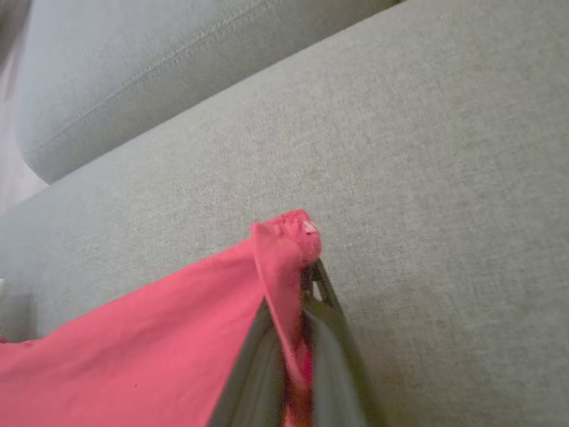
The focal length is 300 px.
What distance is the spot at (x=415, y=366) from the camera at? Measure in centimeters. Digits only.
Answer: 11.7
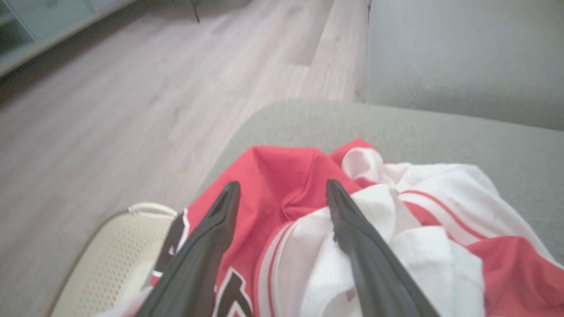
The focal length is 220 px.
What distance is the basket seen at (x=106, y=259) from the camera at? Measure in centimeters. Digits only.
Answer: 51.0
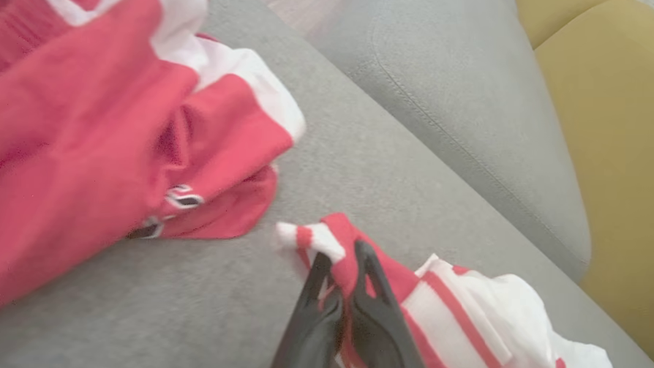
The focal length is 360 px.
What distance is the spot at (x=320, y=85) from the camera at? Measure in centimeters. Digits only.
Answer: 26.2
